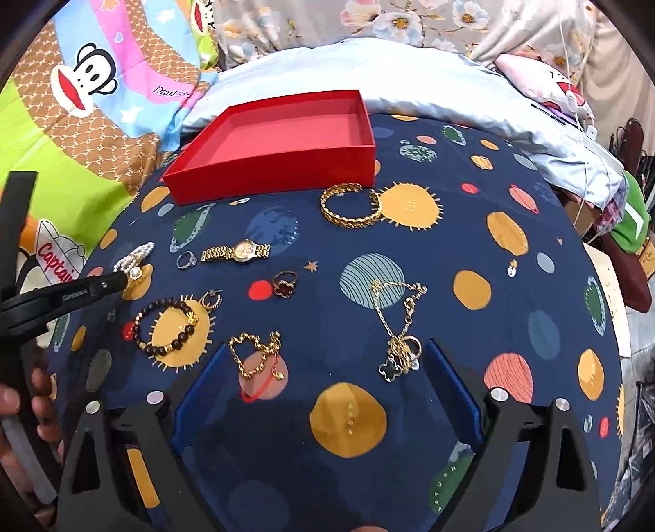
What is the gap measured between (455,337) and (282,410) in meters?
0.125

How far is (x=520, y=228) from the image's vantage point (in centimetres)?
20.9

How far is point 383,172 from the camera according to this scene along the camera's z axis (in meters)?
0.267

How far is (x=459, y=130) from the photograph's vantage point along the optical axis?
0.343 meters

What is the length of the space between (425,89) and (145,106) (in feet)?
2.060

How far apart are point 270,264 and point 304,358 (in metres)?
0.084

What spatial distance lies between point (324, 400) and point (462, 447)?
0.095m

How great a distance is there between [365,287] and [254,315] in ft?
0.281

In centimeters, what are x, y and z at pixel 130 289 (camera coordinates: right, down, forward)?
(-20.5, 1.5, 20.4)

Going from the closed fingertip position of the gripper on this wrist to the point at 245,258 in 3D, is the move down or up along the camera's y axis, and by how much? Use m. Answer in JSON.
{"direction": "up", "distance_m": 0.051}

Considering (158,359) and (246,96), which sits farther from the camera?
(246,96)

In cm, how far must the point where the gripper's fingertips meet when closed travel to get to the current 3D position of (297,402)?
4.9

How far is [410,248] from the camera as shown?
0.665ft

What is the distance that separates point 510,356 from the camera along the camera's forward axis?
142mm

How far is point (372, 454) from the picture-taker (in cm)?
12.0

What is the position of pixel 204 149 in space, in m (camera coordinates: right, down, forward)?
(-0.186, -0.187, 0.312)

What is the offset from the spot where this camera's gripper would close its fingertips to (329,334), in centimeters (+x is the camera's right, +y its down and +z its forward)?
(-0.1, 0.4, 3.9)

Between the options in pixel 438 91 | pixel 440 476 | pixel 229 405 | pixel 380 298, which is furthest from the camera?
pixel 438 91

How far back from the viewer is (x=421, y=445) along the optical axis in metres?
0.120

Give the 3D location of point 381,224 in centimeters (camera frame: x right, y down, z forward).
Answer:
(4.7, -4.6, 22.0)

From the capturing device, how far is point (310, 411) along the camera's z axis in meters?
0.140

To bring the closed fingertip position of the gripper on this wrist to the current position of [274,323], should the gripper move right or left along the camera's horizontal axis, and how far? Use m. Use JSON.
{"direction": "left", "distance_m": 0.040}

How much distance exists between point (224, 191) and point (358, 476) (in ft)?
0.938

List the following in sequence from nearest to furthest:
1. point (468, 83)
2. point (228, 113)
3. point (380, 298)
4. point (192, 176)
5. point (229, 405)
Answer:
point (229, 405) → point (380, 298) → point (192, 176) → point (228, 113) → point (468, 83)

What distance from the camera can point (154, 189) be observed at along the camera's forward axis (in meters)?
0.313

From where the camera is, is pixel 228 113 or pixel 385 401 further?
pixel 228 113

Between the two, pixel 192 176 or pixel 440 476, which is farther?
pixel 192 176
